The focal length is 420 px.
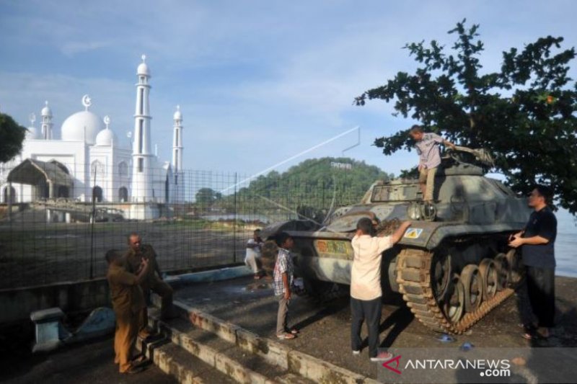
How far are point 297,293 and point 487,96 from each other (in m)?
5.77

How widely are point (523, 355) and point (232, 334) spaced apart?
10.9ft

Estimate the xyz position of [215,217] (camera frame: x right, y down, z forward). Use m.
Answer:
(-1.99, 0.71, 11.52)

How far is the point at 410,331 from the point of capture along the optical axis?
5.39 meters

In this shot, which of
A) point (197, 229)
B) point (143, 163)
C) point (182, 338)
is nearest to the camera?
point (182, 338)

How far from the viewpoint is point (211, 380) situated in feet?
15.2

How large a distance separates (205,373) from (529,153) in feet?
24.2

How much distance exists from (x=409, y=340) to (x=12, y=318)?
19.7ft

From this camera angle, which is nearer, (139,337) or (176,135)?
(139,337)

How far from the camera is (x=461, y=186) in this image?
690 centimetres

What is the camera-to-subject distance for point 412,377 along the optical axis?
12.9 ft

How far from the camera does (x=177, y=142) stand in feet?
189

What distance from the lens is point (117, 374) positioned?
5.17 meters

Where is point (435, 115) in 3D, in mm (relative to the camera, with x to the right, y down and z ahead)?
(3325, -1723, 9539)

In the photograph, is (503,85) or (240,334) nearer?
(240,334)

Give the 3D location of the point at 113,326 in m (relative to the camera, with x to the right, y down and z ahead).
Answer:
(-2.79, 2.15, 6.75)

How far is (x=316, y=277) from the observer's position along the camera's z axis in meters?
6.27

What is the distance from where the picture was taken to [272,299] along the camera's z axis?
7.32 m

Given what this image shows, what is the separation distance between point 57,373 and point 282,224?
6.50 m

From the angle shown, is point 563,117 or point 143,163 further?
point 143,163

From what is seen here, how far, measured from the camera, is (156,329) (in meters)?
6.43

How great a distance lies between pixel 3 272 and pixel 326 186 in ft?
26.3

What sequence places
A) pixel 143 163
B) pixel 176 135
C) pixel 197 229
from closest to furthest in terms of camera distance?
pixel 197 229 → pixel 143 163 → pixel 176 135
